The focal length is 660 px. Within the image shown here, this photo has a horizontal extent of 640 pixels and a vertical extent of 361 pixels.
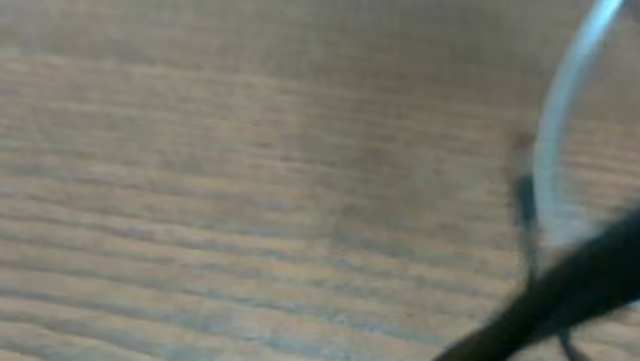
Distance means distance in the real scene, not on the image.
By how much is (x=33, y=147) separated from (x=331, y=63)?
0.133 metres

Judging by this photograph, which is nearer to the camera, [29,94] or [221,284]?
[221,284]

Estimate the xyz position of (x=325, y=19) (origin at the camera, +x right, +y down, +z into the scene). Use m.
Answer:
(0.004, -0.073, 0.309)

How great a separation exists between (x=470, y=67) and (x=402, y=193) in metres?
0.067

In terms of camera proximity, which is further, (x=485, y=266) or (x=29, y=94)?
(x=29, y=94)

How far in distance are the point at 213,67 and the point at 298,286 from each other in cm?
10.5

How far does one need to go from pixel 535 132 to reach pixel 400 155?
6.3 cm

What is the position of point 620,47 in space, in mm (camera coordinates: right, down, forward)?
(142, -63, 299)

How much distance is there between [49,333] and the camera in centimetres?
28.4

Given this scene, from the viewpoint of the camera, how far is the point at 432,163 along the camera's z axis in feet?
0.955

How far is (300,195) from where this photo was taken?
291 mm

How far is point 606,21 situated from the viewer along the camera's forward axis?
302 mm

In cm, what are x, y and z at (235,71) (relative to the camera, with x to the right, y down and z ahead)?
(-3.6, -4.8, 30.5)

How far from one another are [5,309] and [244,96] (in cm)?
13.3

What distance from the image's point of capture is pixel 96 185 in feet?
0.974

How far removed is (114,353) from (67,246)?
4.9cm

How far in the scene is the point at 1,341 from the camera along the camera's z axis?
285mm

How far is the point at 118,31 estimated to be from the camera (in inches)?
12.29

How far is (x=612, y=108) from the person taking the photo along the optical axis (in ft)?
0.959

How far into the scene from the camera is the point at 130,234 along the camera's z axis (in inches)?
11.47
